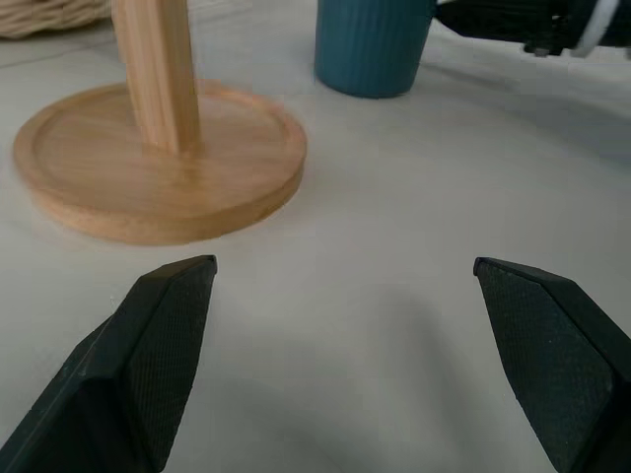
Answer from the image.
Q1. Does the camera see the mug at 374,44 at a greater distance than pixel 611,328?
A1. Yes.

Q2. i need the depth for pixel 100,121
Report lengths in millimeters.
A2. 191 mm.

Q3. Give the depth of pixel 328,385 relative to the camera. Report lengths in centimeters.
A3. 12 cm.

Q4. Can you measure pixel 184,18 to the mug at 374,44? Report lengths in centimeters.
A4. 13 cm.

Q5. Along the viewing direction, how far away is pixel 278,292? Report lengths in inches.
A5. 6 in.

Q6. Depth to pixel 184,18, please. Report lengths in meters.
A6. 0.15 m.

